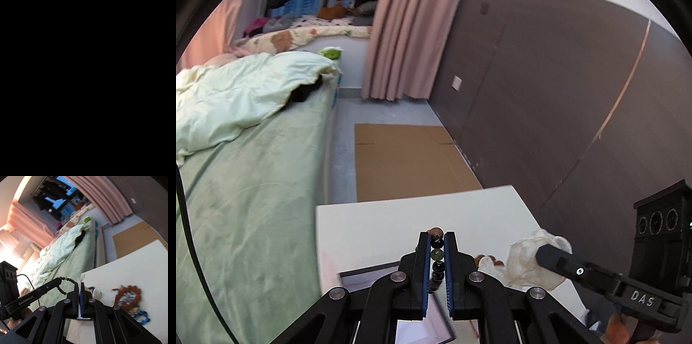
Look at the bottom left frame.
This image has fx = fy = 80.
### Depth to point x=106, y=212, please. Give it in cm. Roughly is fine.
about 134 centimeters

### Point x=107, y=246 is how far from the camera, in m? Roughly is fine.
about 1.29 meters

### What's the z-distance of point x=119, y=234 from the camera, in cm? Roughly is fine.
about 124 centimeters

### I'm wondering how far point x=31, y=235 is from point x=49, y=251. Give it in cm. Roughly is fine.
about 135 centimeters

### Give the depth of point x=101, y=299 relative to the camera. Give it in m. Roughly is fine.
about 0.27 meters

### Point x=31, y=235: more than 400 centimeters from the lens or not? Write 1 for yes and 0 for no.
0

